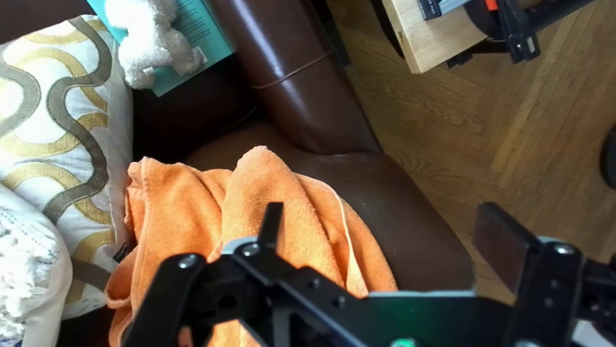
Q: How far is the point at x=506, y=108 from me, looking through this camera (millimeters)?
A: Looks like 1257mm.
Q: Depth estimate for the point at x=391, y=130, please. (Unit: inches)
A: Looks like 47.8in.
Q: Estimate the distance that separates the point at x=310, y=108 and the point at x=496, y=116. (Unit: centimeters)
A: They're about 99.6cm apart.
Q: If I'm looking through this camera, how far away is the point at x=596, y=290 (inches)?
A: Depth: 4.4in.
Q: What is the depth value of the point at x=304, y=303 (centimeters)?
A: Somewhere near 8.4cm.
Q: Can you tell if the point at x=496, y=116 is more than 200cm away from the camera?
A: nope
